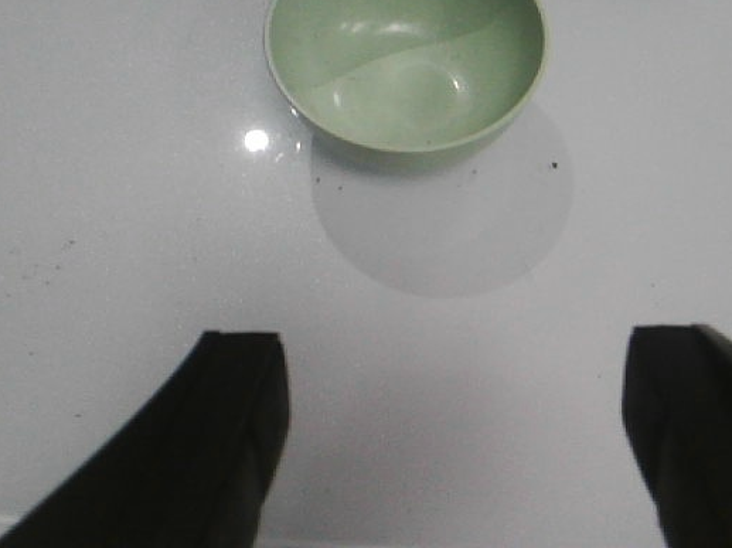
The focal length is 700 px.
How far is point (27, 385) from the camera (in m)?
0.30
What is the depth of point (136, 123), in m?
0.37
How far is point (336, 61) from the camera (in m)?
0.39
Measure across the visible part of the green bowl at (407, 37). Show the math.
Physical size ≈ 13.4 cm
Edge pixels: (266, 41), (544, 41)
Size in the image = 544 − 266 = 278 px
